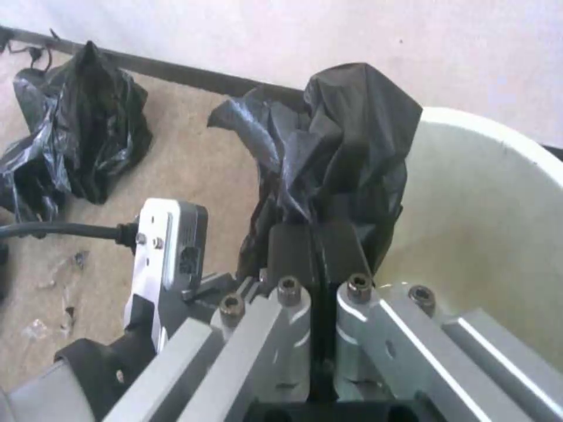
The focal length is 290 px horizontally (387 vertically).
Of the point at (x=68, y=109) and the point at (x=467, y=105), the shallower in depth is the point at (x=467, y=105).
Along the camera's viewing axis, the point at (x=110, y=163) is 710 mm out.
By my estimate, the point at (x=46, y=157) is 694 mm from the camera.
